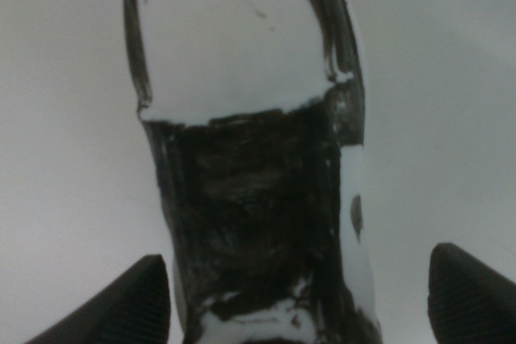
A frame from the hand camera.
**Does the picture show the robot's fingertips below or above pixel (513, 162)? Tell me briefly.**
The robot's fingertips appear below pixel (513, 162) in the picture.

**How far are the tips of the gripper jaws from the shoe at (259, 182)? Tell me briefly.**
approx 48mm

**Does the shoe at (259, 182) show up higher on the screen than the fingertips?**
yes

